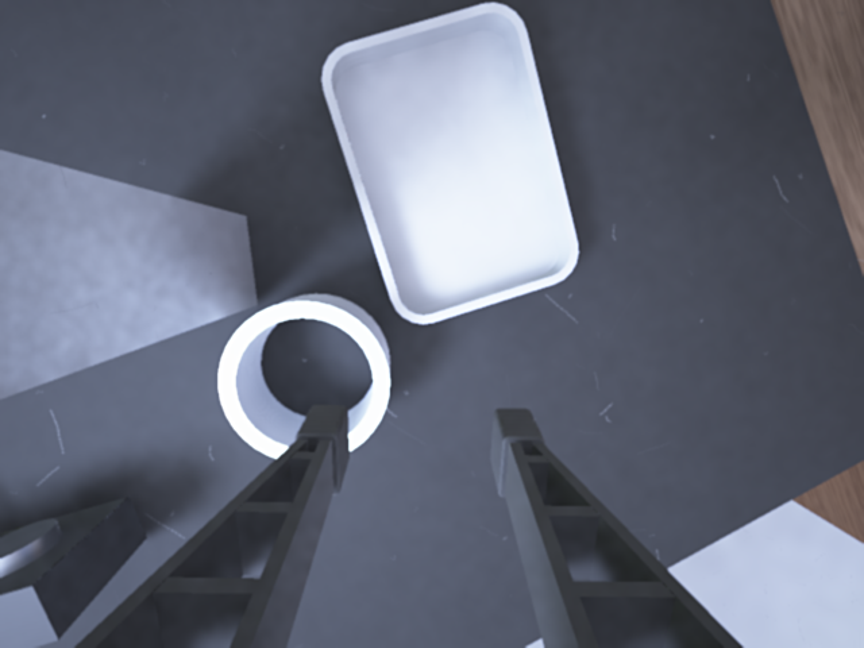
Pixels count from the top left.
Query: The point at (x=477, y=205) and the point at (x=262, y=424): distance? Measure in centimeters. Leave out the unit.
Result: 19
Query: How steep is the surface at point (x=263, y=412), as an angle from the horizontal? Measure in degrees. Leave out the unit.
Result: 90
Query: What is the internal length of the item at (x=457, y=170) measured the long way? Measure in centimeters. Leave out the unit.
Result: 15
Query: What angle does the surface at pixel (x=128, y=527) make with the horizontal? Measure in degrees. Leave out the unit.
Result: 90
